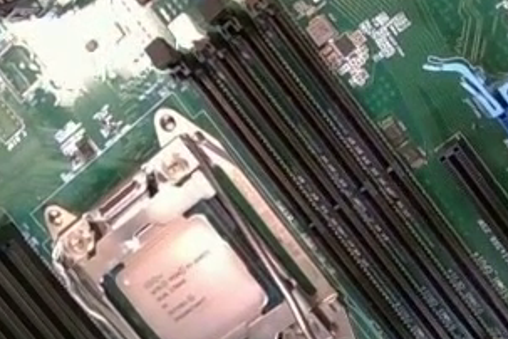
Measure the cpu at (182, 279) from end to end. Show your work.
Physical span ≈ 4.4 cm
Endpoints: (145, 234), (229, 336)
Span in the image = √((229 - 145)² + (336 - 234)²) = 132 px
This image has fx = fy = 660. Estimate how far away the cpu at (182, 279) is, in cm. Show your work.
Distance = focal length × physical span / span in the image = 660 × 4.4 / 132 = 22.0 cm
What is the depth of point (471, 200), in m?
0.193
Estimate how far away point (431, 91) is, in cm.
19.6
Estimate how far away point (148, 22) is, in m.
0.207
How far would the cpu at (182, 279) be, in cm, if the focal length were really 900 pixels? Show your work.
Distance = focal length × physical span / span in the image = 900 × 4.4 / 132 = 30.0 cm
